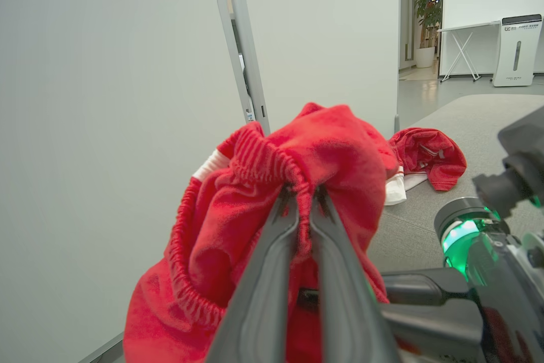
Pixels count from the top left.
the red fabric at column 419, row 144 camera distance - 0.463 m.
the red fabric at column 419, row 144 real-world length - 0.146 m.
